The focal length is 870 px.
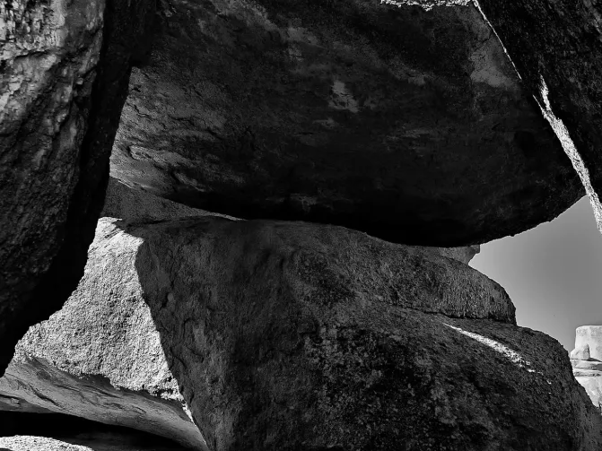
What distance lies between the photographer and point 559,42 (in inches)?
66.0

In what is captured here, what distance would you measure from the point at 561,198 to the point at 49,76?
1797 millimetres

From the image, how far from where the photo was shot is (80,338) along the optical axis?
279 centimetres

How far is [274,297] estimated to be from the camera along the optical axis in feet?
7.65

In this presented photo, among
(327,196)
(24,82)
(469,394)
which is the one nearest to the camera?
(24,82)

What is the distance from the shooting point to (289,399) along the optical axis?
2153 millimetres

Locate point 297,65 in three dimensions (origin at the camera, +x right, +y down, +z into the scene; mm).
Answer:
(-9, -420, 2290)

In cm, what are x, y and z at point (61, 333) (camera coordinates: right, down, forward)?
(-77, 35, 281)

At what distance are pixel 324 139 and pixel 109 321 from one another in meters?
0.91

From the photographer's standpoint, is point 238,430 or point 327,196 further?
point 327,196

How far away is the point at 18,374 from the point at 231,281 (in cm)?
101

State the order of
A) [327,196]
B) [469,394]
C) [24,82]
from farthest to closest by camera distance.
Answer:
1. [327,196]
2. [469,394]
3. [24,82]

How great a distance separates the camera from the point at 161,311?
266cm

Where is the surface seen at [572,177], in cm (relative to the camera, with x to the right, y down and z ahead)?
(86, -15, 274)

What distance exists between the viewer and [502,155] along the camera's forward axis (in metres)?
2.56

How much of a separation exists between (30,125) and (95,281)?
136cm

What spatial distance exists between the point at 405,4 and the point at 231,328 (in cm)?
98

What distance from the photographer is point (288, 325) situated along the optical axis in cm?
225

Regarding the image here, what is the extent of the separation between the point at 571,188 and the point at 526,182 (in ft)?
0.59

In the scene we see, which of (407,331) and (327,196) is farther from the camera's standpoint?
(327,196)

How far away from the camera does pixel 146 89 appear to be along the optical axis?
7.94ft

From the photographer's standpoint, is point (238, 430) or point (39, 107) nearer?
point (39, 107)

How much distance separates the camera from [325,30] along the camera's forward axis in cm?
223
